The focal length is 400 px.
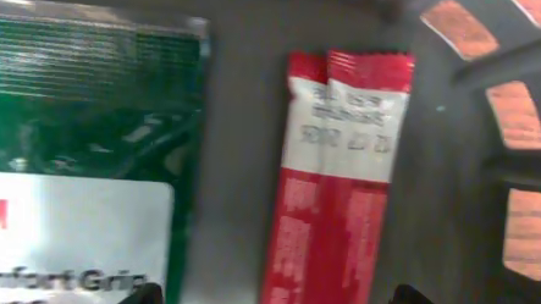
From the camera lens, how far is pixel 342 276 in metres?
0.111

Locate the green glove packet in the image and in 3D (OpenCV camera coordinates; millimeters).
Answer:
(38, 189), at (-60, 10, 103)

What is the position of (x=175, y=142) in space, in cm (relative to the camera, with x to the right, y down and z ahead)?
(-2.6, -0.3, 10.9)

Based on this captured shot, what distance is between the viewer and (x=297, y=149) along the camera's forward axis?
0.110 meters

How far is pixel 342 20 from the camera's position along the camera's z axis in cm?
11.2

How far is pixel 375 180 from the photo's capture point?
111 millimetres

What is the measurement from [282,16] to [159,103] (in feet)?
0.136

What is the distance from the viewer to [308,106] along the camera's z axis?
11.0cm

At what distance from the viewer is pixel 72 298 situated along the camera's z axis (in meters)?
0.102

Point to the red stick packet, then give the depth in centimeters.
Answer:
(337, 189), 11.1 centimeters

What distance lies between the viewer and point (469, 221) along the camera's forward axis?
0.112 m

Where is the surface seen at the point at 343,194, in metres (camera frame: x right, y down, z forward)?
(0.020, 0.012, 0.111)

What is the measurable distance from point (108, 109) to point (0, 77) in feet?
0.092

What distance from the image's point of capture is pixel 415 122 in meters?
0.118
